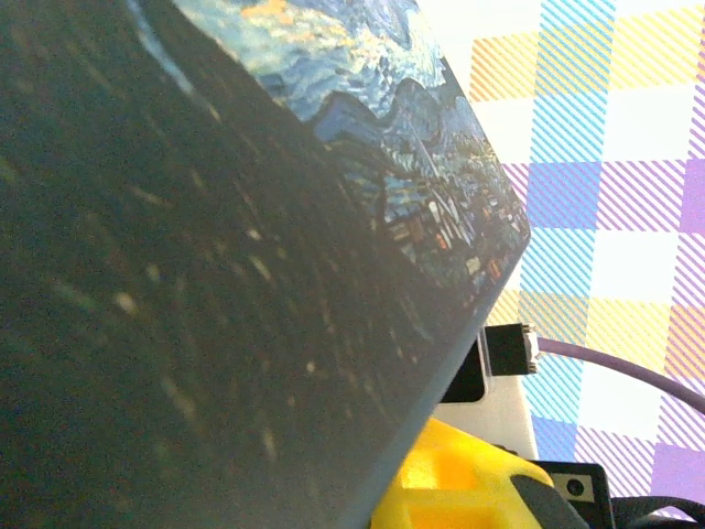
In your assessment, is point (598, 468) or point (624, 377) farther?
point (624, 377)

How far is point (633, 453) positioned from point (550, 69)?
51.5cm

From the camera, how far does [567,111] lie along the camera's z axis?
56.7 cm

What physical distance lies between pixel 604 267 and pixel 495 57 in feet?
1.060

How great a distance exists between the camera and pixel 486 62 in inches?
23.97

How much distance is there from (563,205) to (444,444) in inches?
22.98

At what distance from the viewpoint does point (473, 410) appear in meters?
0.194

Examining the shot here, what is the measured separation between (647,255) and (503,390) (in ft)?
1.525

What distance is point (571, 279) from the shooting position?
57.6 cm

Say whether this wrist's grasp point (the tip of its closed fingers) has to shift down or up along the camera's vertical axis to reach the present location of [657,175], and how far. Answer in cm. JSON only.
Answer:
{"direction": "up", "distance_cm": 14.6}

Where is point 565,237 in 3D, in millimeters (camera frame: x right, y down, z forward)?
(294, -38, 576)

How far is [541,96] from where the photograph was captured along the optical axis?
0.579 meters

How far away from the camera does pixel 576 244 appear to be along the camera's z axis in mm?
570

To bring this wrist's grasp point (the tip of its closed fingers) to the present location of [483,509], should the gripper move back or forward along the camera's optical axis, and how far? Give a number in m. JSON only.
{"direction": "back", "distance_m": 0.036}

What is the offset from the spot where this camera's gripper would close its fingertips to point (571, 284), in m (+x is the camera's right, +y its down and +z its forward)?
(0.301, -0.010, 0.483)

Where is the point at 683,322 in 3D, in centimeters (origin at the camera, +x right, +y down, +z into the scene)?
(41.2, 6.9, 52.3)

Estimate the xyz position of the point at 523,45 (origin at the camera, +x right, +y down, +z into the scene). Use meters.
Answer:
(0.243, -0.301, 0.586)

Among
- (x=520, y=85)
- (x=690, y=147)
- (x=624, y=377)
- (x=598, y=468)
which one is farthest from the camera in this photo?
(x=520, y=85)

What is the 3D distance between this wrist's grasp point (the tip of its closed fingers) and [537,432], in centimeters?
61.1

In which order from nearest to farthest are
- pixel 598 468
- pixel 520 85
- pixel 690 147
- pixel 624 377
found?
pixel 598 468 → pixel 690 147 → pixel 624 377 → pixel 520 85

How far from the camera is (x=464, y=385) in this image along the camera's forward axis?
0.195m

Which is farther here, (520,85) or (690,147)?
(520,85)

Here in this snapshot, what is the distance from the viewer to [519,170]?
1.960ft

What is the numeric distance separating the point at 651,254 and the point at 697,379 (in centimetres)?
16.0

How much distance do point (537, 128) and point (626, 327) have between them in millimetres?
287

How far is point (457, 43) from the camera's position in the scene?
509 mm

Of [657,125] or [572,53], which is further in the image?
[572,53]
